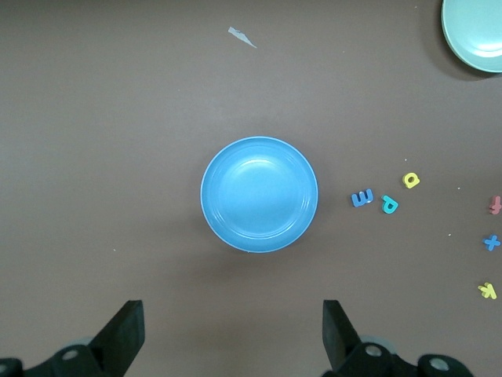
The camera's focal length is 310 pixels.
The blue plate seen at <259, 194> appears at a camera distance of 52.9cm.
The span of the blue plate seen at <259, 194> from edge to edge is 19.8cm.
